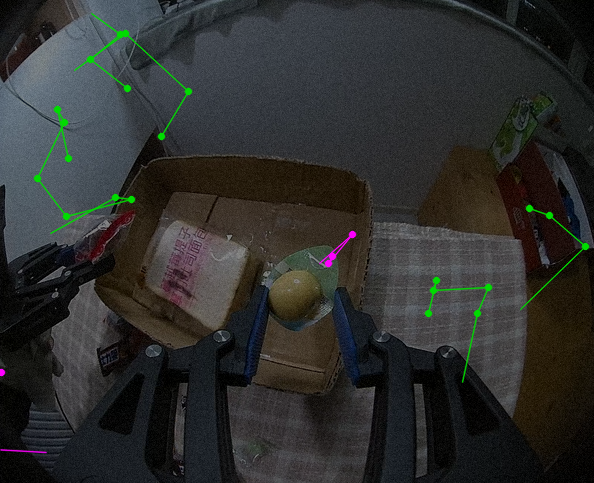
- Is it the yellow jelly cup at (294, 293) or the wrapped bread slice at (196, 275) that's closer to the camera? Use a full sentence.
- Of the yellow jelly cup at (294, 293) and the wrapped bread slice at (196, 275), the shallower in depth is the yellow jelly cup.
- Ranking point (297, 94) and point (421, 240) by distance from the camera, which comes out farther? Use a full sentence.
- Checking point (297, 94) against point (421, 240), the farther from the camera turns out to be point (297, 94).
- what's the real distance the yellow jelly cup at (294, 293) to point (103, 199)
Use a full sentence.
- The 3D distance between the yellow jelly cup at (294, 293) and point (103, 199) comes to 63.6 cm.
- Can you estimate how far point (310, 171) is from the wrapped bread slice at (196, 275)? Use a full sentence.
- Measured in 3D, the distance from the wrapped bread slice at (196, 275) to point (310, 171) is 13.3 cm.
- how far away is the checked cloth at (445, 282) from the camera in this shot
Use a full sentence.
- The distance between the lens and the checked cloth at (445, 282) is 18.6 cm.
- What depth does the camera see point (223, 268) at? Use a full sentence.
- Point (223, 268) appears at a camera distance of 18.3 cm.
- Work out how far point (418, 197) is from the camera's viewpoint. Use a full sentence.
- In camera coordinates, point (418, 197) has a depth of 82.5 cm.
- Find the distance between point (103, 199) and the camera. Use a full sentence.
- The camera sees point (103, 199) at a depth of 44.6 cm.
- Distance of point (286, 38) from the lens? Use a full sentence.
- The camera is separated from point (286, 38) by 35.7 cm.
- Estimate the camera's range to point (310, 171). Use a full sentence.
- Point (310, 171) appears at a camera distance of 19.0 cm.
